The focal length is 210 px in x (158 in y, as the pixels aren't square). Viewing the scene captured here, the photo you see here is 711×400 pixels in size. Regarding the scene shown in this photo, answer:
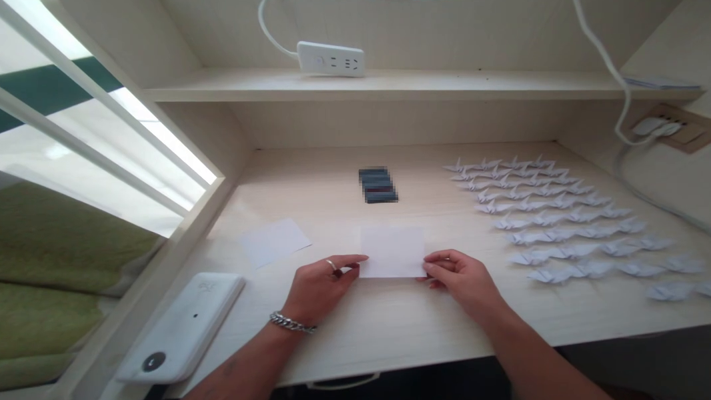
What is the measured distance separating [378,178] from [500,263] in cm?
34.5

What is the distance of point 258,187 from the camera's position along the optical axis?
1.757ft

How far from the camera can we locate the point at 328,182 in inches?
21.31

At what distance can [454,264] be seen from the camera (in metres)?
0.280

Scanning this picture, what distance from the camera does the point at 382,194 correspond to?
47.6 cm

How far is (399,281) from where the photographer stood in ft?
0.961

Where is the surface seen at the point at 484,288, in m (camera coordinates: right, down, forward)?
(0.156, 0.144, 0.224)

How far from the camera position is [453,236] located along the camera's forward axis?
375 millimetres

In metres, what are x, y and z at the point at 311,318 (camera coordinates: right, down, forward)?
(-0.050, 0.186, 0.244)

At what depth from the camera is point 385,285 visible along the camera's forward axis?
0.291 metres

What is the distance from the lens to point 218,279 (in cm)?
32.0

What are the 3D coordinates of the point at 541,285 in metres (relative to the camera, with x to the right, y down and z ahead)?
(0.293, 0.180, 0.279)

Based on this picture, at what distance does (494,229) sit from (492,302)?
0.214 m

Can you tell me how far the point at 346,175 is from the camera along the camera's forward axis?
1.873 feet
